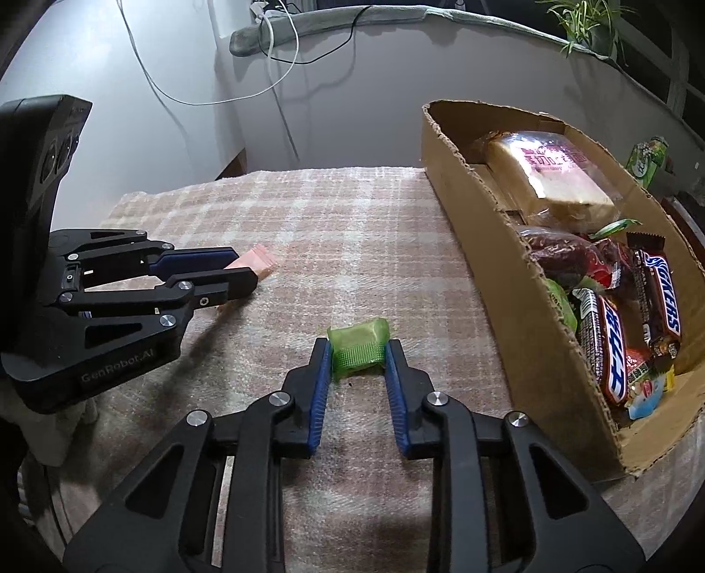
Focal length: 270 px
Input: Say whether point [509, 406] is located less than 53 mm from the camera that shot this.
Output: no
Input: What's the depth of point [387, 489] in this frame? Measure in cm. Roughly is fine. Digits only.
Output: 9
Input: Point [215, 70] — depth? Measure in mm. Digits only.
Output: 413
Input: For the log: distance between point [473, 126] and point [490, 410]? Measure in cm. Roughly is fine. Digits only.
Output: 22
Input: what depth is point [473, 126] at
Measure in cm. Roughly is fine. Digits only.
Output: 19
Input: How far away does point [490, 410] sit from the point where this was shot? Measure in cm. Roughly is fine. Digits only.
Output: 10
